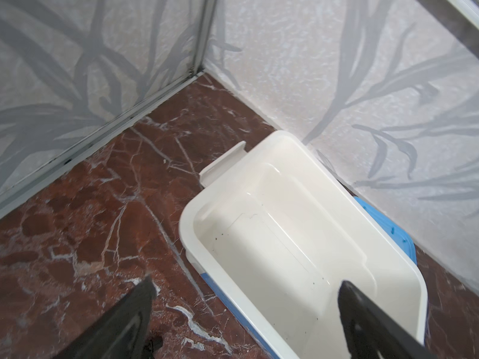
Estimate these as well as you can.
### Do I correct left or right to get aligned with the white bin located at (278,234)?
right

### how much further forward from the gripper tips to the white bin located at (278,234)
283 millimetres

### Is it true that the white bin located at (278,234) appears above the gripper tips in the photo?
yes

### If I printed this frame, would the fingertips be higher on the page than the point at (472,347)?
yes

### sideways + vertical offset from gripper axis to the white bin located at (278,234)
right by 79 millimetres; down by 215 millimetres

